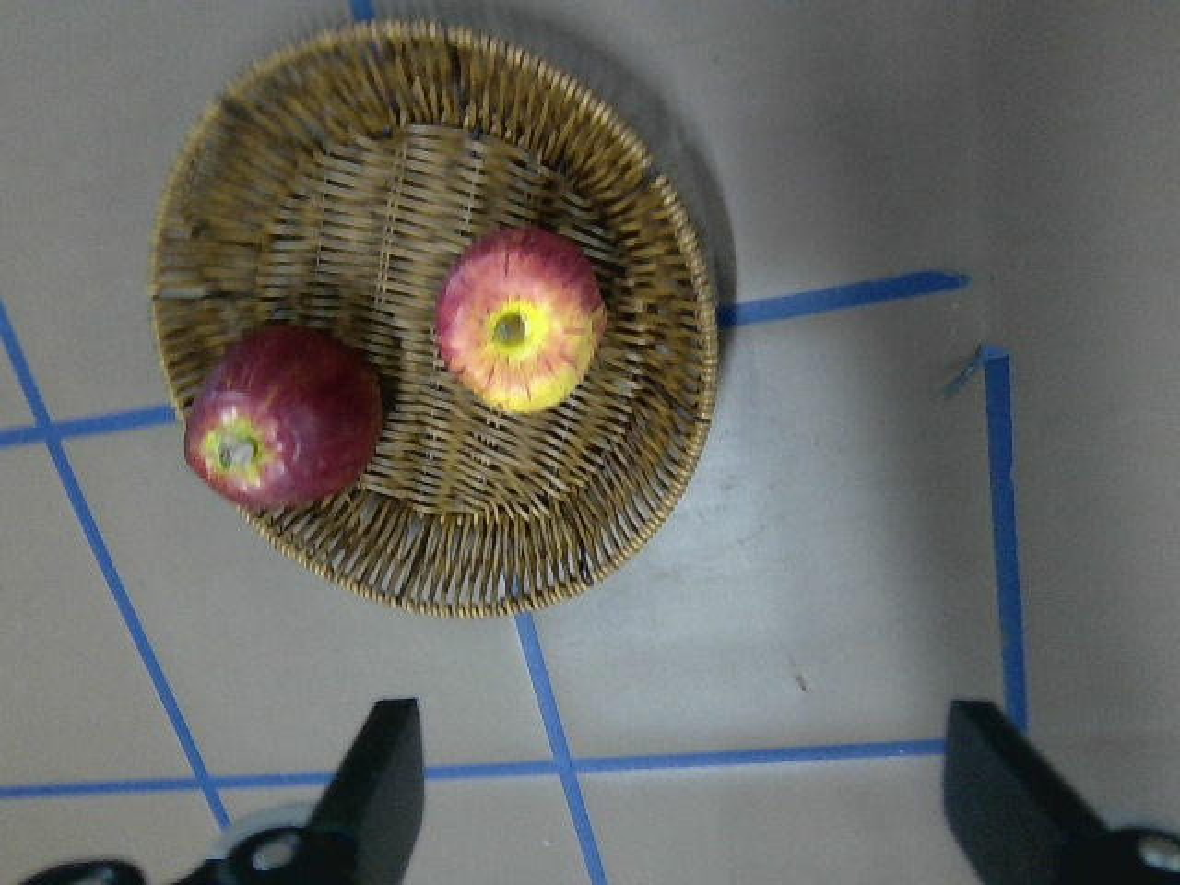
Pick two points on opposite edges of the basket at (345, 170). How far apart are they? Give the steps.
Actual size ~ 24.8 cm
Edges: (274, 56), (600, 579)
Apparent size = sqrt((600 - 274)**2 + (579 - 56)**2) = 616 px
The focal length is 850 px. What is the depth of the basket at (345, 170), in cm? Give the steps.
Distance = focal length * actual size / apparent size = 850 * 24.8 / 616 = 34.2 cm
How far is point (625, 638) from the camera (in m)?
0.42
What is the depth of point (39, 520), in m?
0.45
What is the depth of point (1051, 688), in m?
0.40
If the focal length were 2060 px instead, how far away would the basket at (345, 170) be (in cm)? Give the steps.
Distance = focal length * actual size / apparent size = 2060 * 24.8 / 616 = 82.9 cm
